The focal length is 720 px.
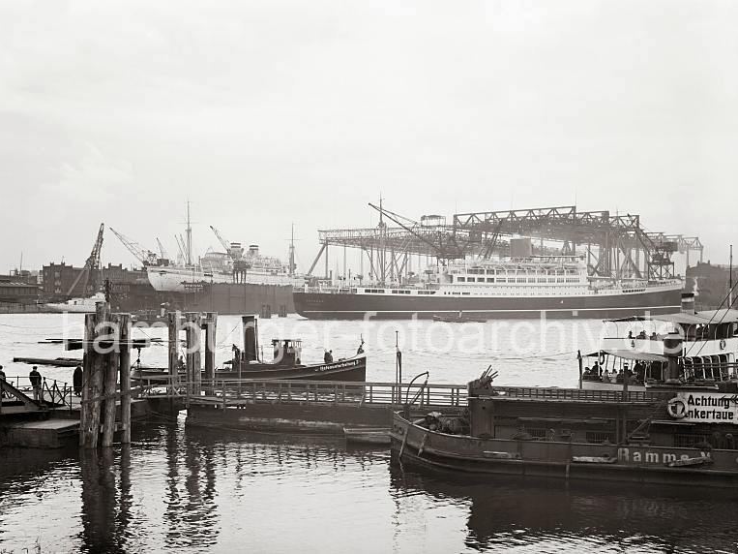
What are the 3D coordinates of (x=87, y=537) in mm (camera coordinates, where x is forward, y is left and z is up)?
(16800, 6537, -6033)

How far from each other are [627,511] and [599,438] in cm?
439

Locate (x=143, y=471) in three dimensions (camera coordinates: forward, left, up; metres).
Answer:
(22.89, 7.13, -6.14)

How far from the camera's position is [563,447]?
70.7ft

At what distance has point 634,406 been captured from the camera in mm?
22776

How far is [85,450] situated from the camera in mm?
24912

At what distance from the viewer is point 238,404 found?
29.2 meters

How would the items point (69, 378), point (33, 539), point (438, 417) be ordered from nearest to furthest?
point (33, 539), point (438, 417), point (69, 378)

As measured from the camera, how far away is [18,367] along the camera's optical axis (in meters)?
60.1

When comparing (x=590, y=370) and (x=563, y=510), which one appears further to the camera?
(x=590, y=370)

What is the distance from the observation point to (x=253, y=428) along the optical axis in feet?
96.9

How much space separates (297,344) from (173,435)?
31.2 feet

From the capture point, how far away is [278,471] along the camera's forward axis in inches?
918

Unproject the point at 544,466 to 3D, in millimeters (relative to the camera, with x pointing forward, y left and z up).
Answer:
(21496, -5203, -5623)

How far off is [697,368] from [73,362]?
993 inches

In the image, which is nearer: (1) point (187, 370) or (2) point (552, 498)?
(2) point (552, 498)

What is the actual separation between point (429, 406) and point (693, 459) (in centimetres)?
926

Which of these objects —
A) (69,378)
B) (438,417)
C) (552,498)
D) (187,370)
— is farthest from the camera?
(69,378)

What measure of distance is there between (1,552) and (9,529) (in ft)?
5.97

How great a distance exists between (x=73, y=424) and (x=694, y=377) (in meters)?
22.6

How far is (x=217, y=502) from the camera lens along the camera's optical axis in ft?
65.2

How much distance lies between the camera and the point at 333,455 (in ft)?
83.5

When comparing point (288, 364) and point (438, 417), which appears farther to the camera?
point (288, 364)
